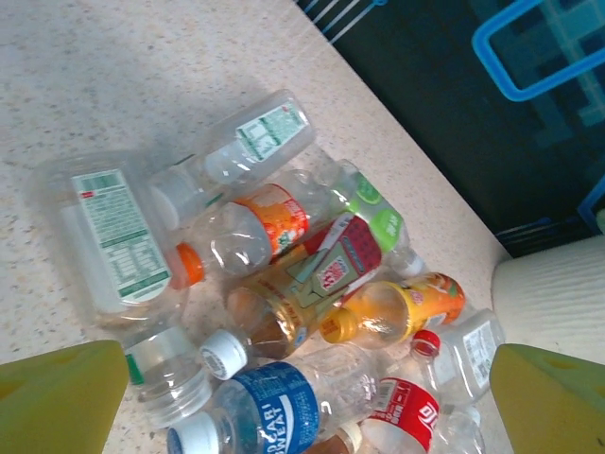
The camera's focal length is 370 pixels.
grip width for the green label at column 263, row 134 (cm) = 3
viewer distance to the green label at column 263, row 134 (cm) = 30
